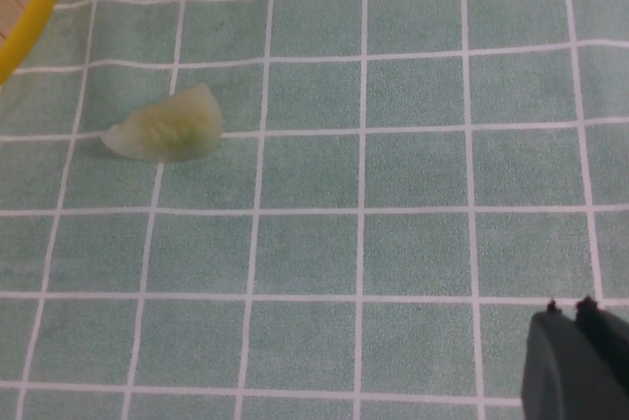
Ignore everything else; how wide is the whitish pleated crescent dumpling @ (169, 132)? Answer in cm. Answer: Roughly 3.0 centimetres.
Quick one: depth of the whitish pleated crescent dumpling @ (169, 132)? Answer in cm. Answer: The depth is 29.8 centimetres.
